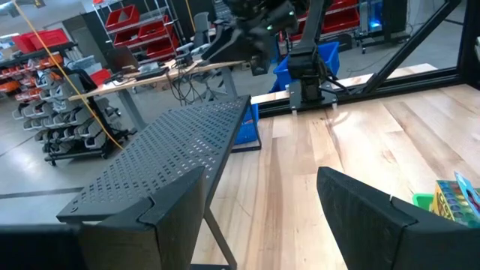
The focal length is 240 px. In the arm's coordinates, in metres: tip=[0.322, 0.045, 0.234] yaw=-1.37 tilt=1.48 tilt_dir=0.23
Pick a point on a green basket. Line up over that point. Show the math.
Green basket: pixel (422, 199)
Going straight down, the gripper lands: below the picture
Offset right in the picture ~ 0.161 m
Offset up in the picture ~ 0.141 m
Picture right, in the arm's axes = (cos(yaw), sin(yaw)) = (cos(-1.37), sin(-1.37)) = (0.199, -0.980)
Picture up, in the arm's axes = (-sin(yaw), cos(yaw)) = (0.980, 0.199)
Move = offset right * picture right + offset up * picture up = 0.161 * (0.199, -0.980) + 0.141 * (0.980, 0.199) = (0.170, -0.130) m
Target = tip + move = (0.322, 0.045) + (0.170, -0.130) = (0.492, -0.085) m
Length of the move = sqrt(0.170**2 + (-0.130)**2) = 0.214 m
Already lined up (within 0.02 m)? 0.214 >= 0.02, so no
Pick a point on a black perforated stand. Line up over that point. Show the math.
Black perforated stand: pixel (185, 142)
Going straight down, the gripper lands: below the picture
Offset right in the picture ~ -0.134 m
Offset up in the picture ~ 0.269 m
Picture right, in the arm's axes = (cos(yaw), sin(yaw)) = (cos(-1.37), sin(-1.37)) = (0.199, -0.980)
Picture up, in the arm's axes = (-sin(yaw), cos(yaw)) = (0.980, 0.199)
Move = offset right * picture right + offset up * picture up = -0.134 * (0.199, -0.980) + 0.269 * (0.980, 0.199) = (0.237, 0.185) m
Target = tip + move = (0.322, 0.045) + (0.237, 0.185) = (0.559, 0.230) m
Length of the move = sqrt(0.237**2 + 0.185**2) = 0.301 m
Already lined up (within 0.02 m)? 0.301 >= 0.02, so no
